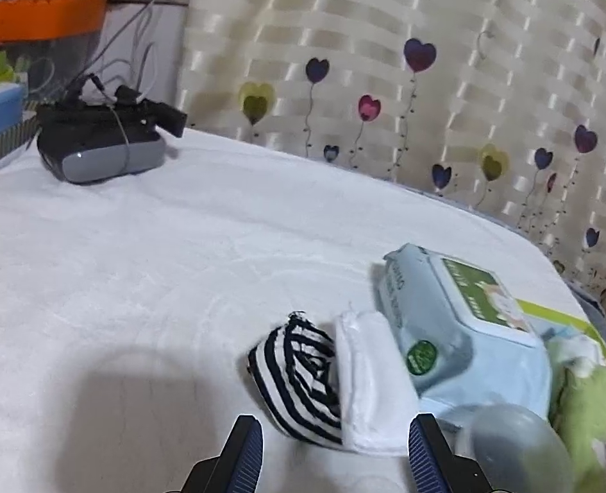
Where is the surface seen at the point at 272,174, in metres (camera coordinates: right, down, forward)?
(-0.037, -0.089, 0.478)

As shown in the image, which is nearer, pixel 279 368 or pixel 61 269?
pixel 279 368

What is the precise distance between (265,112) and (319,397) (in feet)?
1.808

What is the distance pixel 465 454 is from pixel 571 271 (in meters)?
0.917

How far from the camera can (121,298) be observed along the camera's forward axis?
25.0cm

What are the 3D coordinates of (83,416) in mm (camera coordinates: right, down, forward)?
(-119, 83, 172)

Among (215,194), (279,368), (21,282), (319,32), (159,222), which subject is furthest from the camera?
(319,32)

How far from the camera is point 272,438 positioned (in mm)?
193

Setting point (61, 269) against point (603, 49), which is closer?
point (61, 269)

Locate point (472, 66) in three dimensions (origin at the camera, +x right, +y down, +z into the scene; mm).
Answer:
(278, -323, 587)

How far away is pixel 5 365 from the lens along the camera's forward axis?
0.586ft

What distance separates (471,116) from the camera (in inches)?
25.81

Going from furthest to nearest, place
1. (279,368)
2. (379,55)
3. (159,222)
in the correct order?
1. (379,55)
2. (159,222)
3. (279,368)

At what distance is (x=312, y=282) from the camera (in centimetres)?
31.8

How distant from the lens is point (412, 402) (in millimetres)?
186

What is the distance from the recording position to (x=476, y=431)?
157 mm

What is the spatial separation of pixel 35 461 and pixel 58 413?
31 mm

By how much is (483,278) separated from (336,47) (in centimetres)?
49.5

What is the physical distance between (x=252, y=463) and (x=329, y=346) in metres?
0.129

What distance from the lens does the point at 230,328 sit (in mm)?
254

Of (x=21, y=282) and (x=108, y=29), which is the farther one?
(x=108, y=29)

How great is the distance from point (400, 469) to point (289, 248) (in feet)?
0.692

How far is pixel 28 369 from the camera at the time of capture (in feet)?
0.600
